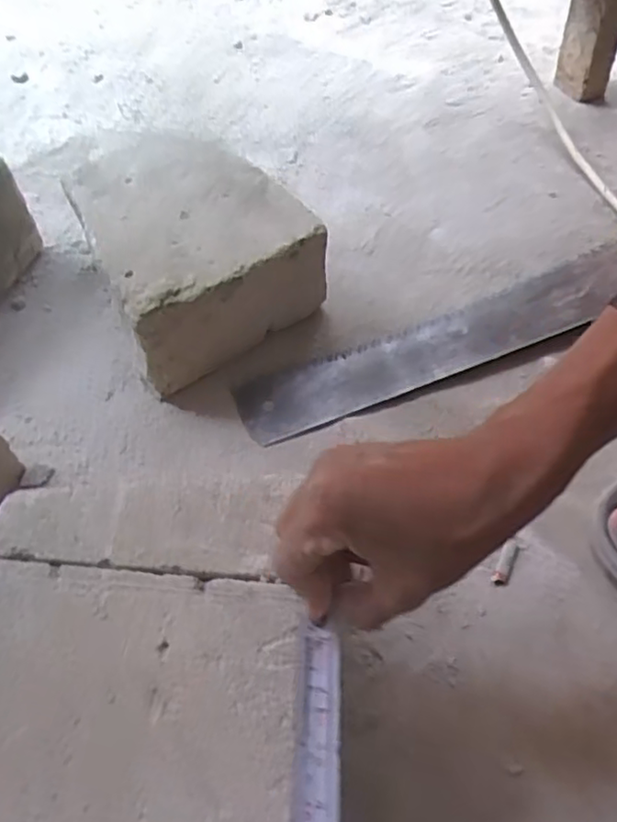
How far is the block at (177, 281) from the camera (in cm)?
57.4
